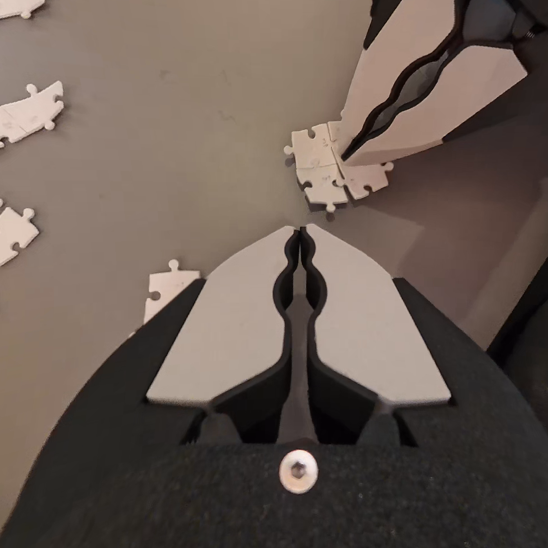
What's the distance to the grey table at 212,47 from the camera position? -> 0.215 metres
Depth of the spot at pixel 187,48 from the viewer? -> 0.216 metres
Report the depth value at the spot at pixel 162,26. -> 0.218 metres
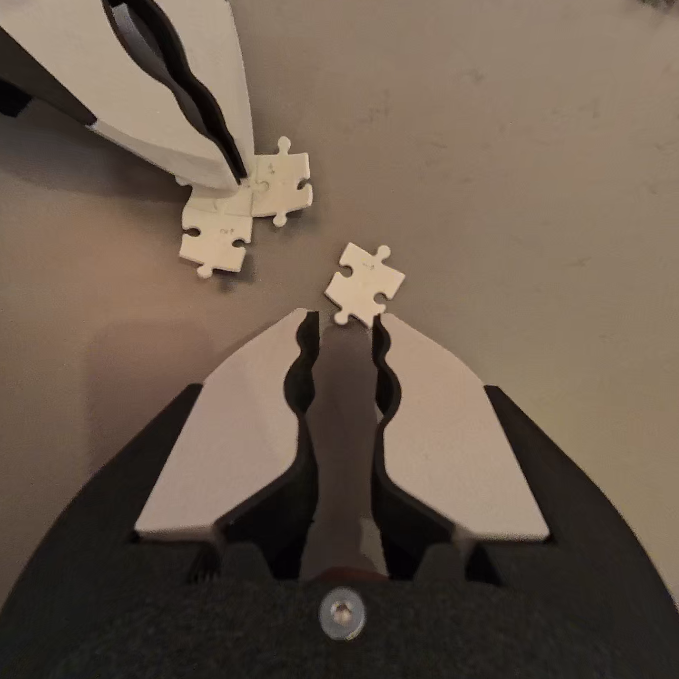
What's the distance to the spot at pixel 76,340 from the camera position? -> 0.162 metres
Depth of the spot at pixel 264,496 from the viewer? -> 0.067 metres
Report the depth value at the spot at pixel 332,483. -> 0.153 metres
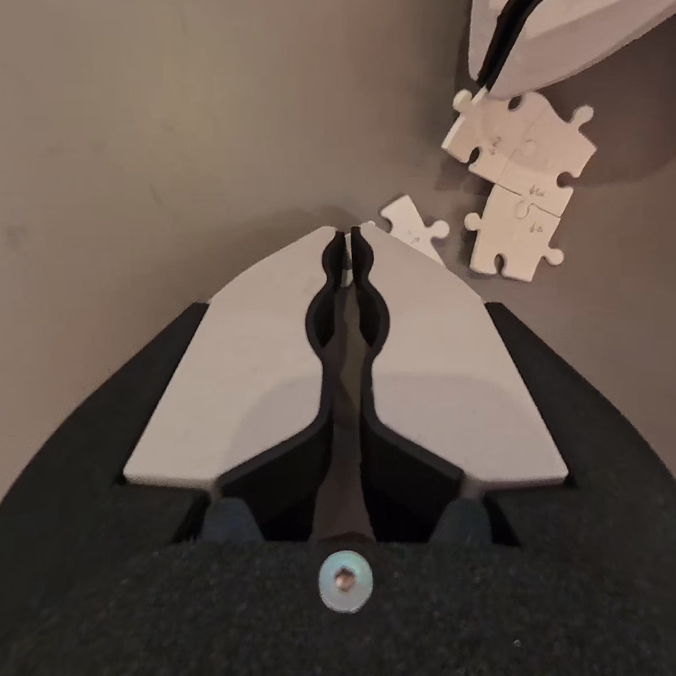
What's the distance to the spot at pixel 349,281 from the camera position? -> 0.143 metres
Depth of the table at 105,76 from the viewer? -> 0.127 metres
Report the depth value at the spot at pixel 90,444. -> 0.072 metres
